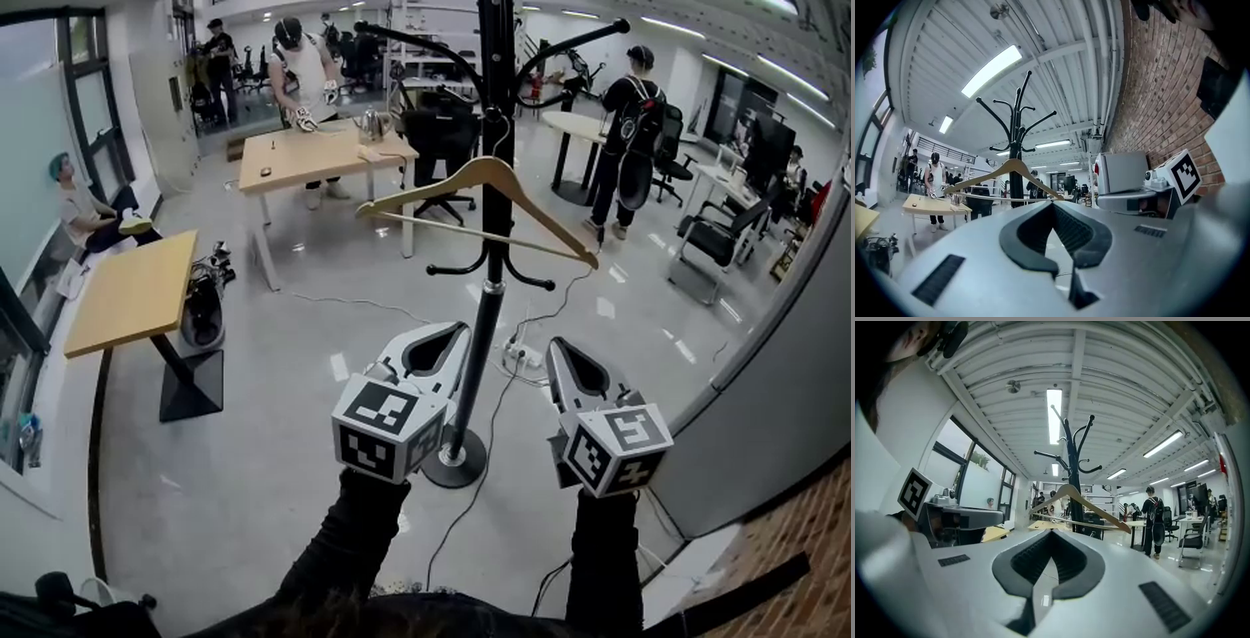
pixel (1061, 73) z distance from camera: 1.27 metres
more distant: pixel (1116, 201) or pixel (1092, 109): pixel (1092, 109)
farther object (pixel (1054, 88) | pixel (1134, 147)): pixel (1054, 88)
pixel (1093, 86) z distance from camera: 1.17 metres
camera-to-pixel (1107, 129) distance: 2.35 metres
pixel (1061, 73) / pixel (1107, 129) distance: 1.89 metres
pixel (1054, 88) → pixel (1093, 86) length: 0.73 metres
